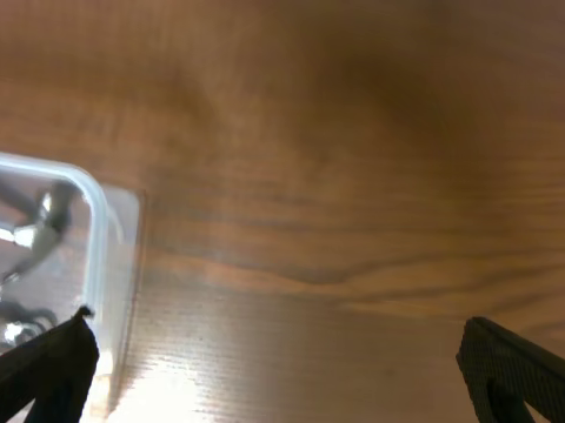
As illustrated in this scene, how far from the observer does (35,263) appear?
0.248m

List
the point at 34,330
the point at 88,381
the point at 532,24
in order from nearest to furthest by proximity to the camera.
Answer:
the point at 88,381
the point at 34,330
the point at 532,24

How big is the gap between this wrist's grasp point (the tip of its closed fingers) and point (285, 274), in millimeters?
170

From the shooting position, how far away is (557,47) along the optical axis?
0.273 metres

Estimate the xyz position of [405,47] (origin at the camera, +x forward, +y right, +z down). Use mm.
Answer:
(264, 85, -114)

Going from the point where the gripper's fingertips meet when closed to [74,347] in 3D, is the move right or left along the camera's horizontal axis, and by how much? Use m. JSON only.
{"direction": "left", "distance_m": 0.045}

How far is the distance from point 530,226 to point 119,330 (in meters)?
0.299

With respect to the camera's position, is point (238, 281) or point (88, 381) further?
point (238, 281)

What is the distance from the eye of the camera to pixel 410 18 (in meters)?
0.264

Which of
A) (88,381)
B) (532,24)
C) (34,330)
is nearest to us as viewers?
(88,381)

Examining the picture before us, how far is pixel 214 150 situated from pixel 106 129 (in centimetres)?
7.3

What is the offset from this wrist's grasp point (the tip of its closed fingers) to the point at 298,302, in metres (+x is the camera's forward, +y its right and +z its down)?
(0.171, 0.013, 0.029)

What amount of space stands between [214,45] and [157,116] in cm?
6.1

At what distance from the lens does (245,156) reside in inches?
10.16

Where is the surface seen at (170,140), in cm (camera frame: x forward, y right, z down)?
(25.3, -7.5, -4.8)

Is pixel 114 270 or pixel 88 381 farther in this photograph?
pixel 114 270

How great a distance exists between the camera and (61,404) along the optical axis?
83mm

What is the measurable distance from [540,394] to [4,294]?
0.293 metres

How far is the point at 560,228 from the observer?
0.921 ft

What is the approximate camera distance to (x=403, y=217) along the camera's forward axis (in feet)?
0.886

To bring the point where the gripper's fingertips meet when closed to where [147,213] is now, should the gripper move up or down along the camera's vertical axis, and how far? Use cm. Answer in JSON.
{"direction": "up", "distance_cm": 3.3}

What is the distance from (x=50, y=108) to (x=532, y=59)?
334 millimetres

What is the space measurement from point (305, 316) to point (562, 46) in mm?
265

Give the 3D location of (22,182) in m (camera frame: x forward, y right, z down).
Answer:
(0.244, -0.170, -0.019)

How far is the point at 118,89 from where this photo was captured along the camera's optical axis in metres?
0.249

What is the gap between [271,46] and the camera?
0.840 feet
